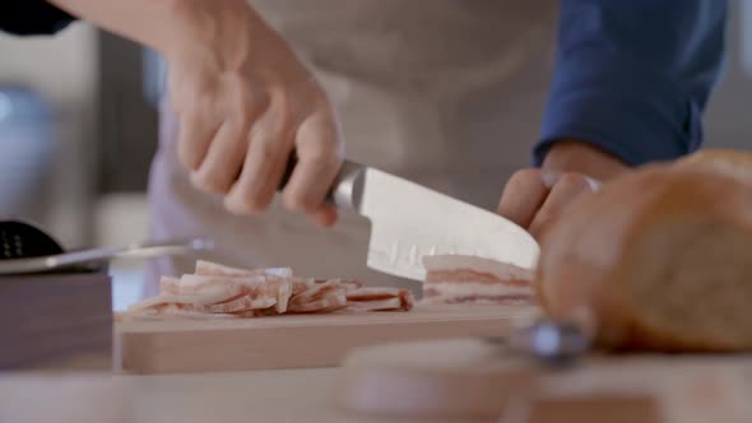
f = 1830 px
The length of the sliced bacon at 261,296 is what, in centimeters?
=> 15.6 centimetres
How much is the width of the chef's knife, in centimeters?
=> 5.5 centimetres
I'm trying to tell which is farther from the camera, the chef's knife or the light wood grain board at 291,336.
=> the chef's knife
Find the depth of the raw bacon slab at 474,282. Report lengths in centimeters.
=> 102.6 centimetres
